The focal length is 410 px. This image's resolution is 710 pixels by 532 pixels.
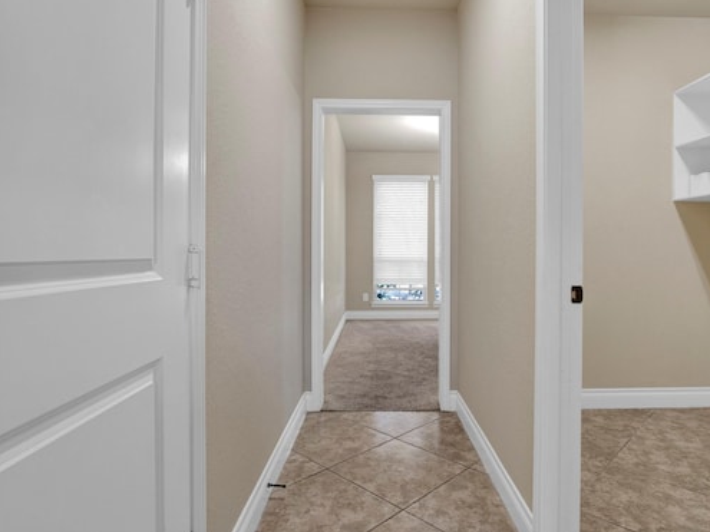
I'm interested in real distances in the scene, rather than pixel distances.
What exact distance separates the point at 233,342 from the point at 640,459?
7.02 feet

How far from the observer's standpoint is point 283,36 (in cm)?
212

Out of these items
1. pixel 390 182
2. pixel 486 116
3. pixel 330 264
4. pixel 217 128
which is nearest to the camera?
pixel 217 128

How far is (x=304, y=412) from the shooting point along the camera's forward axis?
8.93 feet

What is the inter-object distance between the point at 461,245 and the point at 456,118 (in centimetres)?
87

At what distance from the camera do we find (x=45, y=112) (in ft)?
2.00

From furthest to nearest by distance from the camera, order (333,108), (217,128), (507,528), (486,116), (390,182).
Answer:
1. (390,182)
2. (333,108)
3. (486,116)
4. (507,528)
5. (217,128)

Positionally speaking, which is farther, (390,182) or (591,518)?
(390,182)

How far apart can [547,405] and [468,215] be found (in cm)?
139

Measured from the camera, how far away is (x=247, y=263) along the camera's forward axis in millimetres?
1571

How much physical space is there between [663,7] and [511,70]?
187 cm

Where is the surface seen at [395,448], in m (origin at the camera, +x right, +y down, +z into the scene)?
(0.23, 0.98, 2.24)

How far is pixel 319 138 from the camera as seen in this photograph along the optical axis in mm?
2762

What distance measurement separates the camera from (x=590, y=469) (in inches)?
77.4

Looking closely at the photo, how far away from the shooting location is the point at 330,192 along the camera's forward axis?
455 centimetres

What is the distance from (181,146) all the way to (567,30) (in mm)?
1244

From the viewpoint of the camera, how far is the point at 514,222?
1629 mm

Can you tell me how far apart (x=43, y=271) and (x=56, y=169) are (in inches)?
5.9

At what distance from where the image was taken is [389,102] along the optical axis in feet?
8.89

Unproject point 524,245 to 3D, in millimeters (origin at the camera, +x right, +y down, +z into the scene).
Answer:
(654, -79, 1519)

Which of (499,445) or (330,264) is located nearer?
(499,445)

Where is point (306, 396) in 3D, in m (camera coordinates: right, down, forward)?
(-0.31, 0.86, 2.77)

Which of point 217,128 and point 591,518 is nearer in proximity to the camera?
point 217,128
